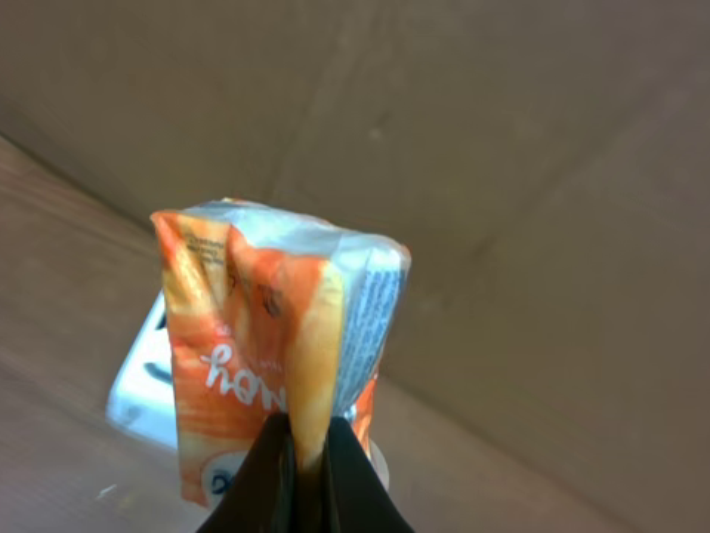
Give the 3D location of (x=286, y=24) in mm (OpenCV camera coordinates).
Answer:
(-38, -132, 259)

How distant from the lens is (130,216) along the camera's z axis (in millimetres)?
434

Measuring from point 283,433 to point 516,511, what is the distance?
42.7 centimetres

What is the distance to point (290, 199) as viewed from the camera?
35.0 centimetres

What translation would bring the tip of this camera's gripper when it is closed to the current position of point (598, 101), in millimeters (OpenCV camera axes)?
(120, -111, 136)

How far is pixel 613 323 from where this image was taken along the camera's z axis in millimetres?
318

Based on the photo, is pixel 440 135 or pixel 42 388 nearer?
pixel 440 135

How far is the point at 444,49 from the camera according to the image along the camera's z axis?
0.24 metres

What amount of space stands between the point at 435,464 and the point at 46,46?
1.516ft

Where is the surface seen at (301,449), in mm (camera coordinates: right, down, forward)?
(-10, 32, 84)

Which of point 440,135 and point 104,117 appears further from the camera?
point 104,117

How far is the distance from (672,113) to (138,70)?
315 millimetres

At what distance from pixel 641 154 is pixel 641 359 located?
0.506 feet

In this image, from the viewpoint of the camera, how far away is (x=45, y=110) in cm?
39.2

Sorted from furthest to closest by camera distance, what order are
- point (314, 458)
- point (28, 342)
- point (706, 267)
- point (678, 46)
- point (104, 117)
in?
point (104, 117), point (28, 342), point (706, 267), point (678, 46), point (314, 458)

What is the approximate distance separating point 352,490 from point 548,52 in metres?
0.22

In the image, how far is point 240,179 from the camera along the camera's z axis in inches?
14.03

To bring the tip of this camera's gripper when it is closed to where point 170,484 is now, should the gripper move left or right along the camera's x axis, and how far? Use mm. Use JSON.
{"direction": "left", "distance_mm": 124}

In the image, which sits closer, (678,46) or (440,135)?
(678,46)

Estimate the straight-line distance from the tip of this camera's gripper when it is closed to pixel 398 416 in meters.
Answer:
0.36

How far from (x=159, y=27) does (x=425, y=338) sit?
11.76 inches

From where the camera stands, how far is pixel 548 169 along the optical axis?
26.3 cm

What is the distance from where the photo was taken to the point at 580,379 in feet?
1.20

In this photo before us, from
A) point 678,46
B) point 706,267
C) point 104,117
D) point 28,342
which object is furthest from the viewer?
point 104,117

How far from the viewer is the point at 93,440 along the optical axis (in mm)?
329

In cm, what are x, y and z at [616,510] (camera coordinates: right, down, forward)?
(24.4, 22.9, 47.1)

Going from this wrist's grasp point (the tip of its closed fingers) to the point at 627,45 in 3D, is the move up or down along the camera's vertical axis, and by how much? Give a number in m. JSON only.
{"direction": "up", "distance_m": 0.128}
